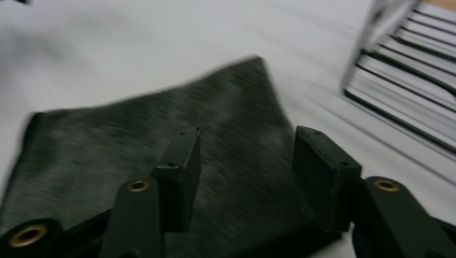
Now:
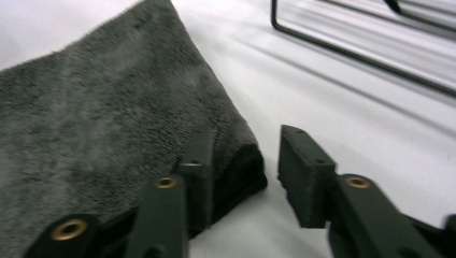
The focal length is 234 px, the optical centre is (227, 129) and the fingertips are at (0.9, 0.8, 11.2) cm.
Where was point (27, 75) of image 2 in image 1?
[141, 109]
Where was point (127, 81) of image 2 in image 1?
[226, 133]
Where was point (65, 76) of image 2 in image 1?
[172, 117]
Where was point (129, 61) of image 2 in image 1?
[227, 114]
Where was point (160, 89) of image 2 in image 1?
[254, 145]
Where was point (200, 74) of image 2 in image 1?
[285, 135]
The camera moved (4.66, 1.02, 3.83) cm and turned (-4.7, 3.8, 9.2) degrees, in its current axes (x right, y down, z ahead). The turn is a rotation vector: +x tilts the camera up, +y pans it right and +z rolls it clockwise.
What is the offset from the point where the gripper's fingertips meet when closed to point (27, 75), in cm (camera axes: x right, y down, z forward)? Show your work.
Match in image 1: (141, 109)
Lens distortion: small
Corrected for the turn = (141, 109) rotated by (4.7, -3.8, -9.2) degrees = (118, 105)
Disparity in x = 118 − 27 = 91 px
Pixels from centre = 118 − 227 = -109 px
Depth = (focal length × move right − pixels from centre × move ahead) ÷ disparity = (234 × 4.66 − (-109) × 3.83) ÷ 91 = (1090.44 − (-417.47)) ÷ 91 = 1507.91 ÷ 91 = 16.6 cm
Right of the camera = (x − centre x) × depth ÷ focal length = (27 − 227) × 16.6 ÷ 234 = -14.2 cm
Down from the camera = (y − centre y) × depth ÷ focal length = (75 − 129) × 16.6 ÷ 234 = -3.8 cm
Offset = (right, down, depth) − fingertips = (-14.2, -3.8, 16.6) − (0.9, 0.8, 11.2) = (-15.1, -4.6, 5.4) cm
Would the fingertips close on that exact spot? no
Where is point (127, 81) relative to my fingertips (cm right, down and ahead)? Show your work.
Match in image 1: (226, 133)
Lens distortion: small
Corrected for the turn = (226, 133) rotated by (4.7, -3.8, -9.2) degrees = (210, 115)
Disparity in x = 210 − 127 = 83 px
Pixels from centre = 210 − 227 = -17 px
Depth = (focal length × move right − pixels from centre × move ahead) ÷ disparity = (234 × 4.66 − (-17) × 3.83) ÷ 83 = (1090.44 − (-65.11)) ÷ 83 = 1155.55 ÷ 83 = 13.9 cm
Right of the camera = (x − centre x) × depth ÷ focal length = (127 − 227) × 13.9 ÷ 234 = -5.9 cm
Down from the camera = (y − centre y) × depth ÷ focal length = (81 − 129) × 13.9 ÷ 234 = -2.9 cm
Offset = (right, down, depth) − fingertips = (-5.9, -2.9, 13.9) − (0.9, 0.8, 11.2) = (-6.8, -3.7, 2.7) cm
Would the fingertips close on that exact spot? no
